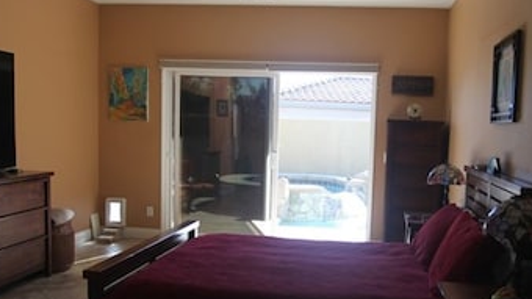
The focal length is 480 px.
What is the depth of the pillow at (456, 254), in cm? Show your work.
Opposite edges: (469, 213), (434, 288)
True size ≈ 41.9 cm
Size in the image = sqrt((469 - 434)^2 + (288 - 213)^2) = 83 px
Distance = focal length * true size / size in the image = 480 * 41.9 / 83 = 242.3 cm
